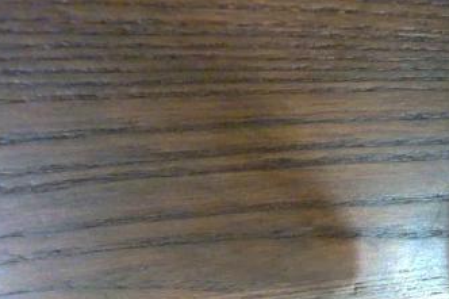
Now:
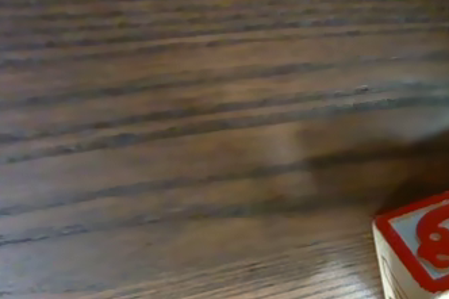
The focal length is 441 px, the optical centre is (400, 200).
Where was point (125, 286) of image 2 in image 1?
[250, 291]
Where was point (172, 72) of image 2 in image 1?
[333, 111]
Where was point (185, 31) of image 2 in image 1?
[352, 78]
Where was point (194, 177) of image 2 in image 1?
[328, 202]
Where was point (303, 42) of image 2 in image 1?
[443, 94]
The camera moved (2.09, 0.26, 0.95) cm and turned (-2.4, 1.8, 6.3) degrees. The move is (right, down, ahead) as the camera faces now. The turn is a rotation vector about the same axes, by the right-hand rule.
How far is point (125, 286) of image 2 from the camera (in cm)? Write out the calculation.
Match in image 1: (250, 291)
Lens distortion: small
Without the rotation = (250, 291) rotated by (2.4, -1.8, -6.3) degrees = (246, 289)
Parallax in x = 246 - 125 = 121 px
Pixels from centre = 246 - 400 = -154 px
Depth = (focal length * move right - pixels from centre * move ahead) / parallax = (441 * 2.09 - (-154) * 0.95) / 121 = (921.69 - (-146.3)) / 121 = 1067.99 / 121 = 8.8 cm
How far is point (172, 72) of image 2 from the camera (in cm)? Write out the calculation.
Match in image 1: (333, 111)
Lens distortion: small
Without the rotation = (333, 111) rotated by (2.4, -1.8, -6.3) degrees = (308, 100)
Parallax in x = 308 - 172 = 136 px
Pixels from centre = 308 - 400 = -92 px
Depth = (focal length * move right - pixels from centre * move ahead) / parallax = (441 * 2.09 - (-92) * 0.95) / 136 = (921.69 - (-87.4)) / 136 = 1009.09 / 136 = 7.4 cm
